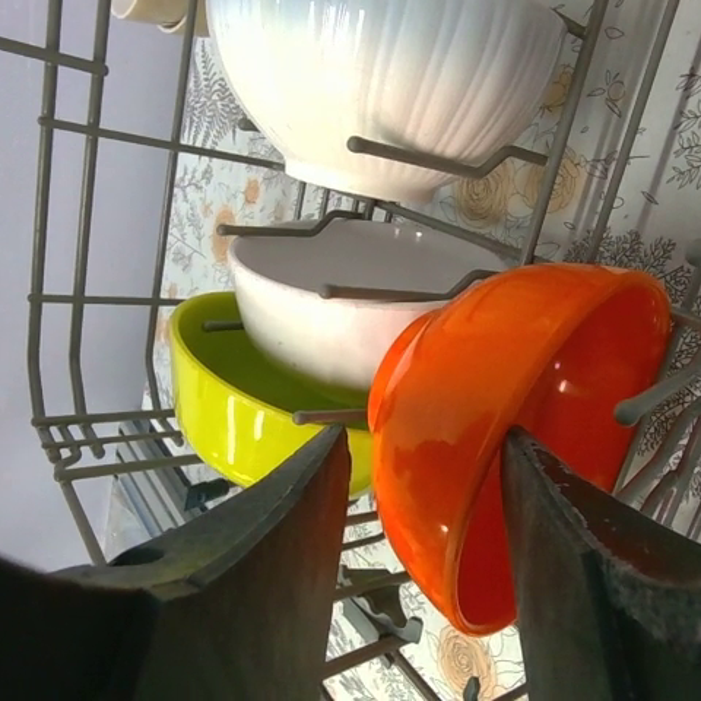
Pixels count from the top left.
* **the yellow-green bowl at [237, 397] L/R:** Left.
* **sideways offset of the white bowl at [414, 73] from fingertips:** Left by 0.3 cm.
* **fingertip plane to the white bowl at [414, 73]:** 8.9 cm.
